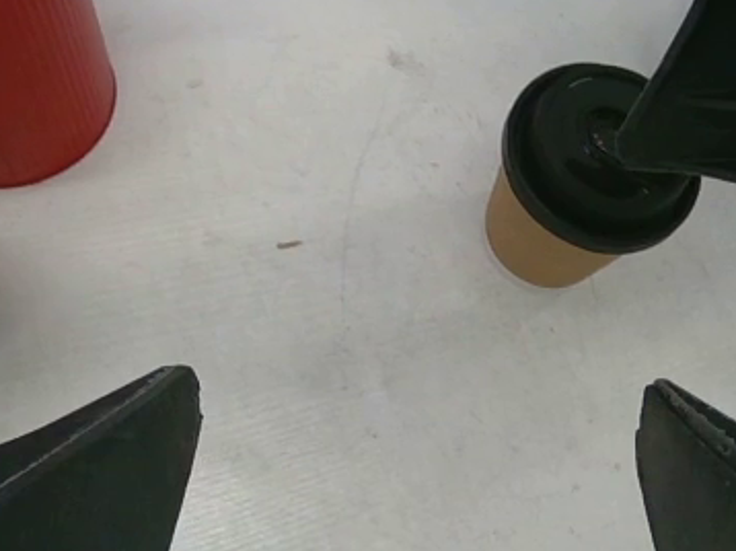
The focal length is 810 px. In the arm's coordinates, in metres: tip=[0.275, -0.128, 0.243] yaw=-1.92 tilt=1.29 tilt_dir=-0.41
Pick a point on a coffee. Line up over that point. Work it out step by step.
Coffee: at (580, 196)
Spot straight below the gripper: (325, 534)
Offset right in the picture ≈ 0.086 m
Offset up in the picture ≈ 0.123 m
Picture right, in the arm's axes = (cos(yaw), sin(yaw)) = (cos(-1.92), sin(-1.92)) = (-0.342, -0.940)
Picture up, in the arm's axes = (-sin(yaw), cos(yaw)) = (0.940, -0.342)
Move = offset right × picture right + offset up × picture up = 0.086 × (-0.342, -0.940) + 0.123 × (0.940, -0.342) = (0.086, -0.123) m
Goal = tip + move = (0.275, -0.128) + (0.086, -0.123) = (0.361, -0.251) m
Distance to move = √(0.086² + (-0.123)²) = 0.150 m
Lined up already (within 0.02 m)? 0.150 ≥ 0.02, so no
